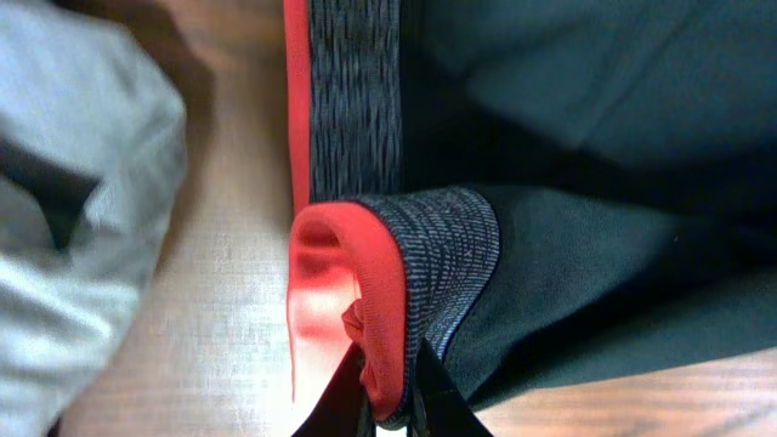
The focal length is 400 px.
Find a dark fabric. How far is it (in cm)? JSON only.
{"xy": [355, 24], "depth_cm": 15.2}
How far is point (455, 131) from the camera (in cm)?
17.3
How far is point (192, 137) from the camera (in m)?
0.155
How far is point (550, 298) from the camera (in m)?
0.176
